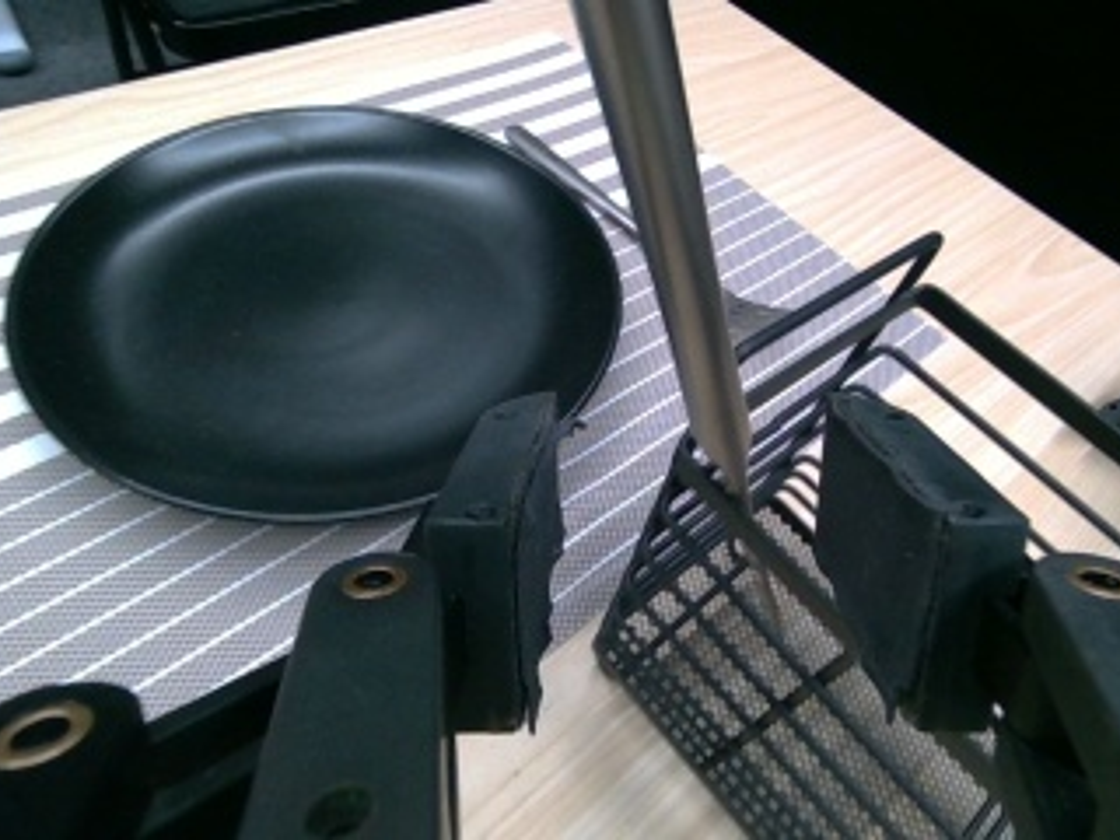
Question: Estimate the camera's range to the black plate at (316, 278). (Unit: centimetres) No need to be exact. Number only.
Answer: 30

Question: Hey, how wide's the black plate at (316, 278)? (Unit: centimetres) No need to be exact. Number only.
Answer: 20

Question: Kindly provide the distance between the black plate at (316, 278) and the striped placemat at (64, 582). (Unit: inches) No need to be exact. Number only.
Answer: 5

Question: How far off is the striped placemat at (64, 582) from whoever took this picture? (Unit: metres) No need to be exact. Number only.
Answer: 0.22

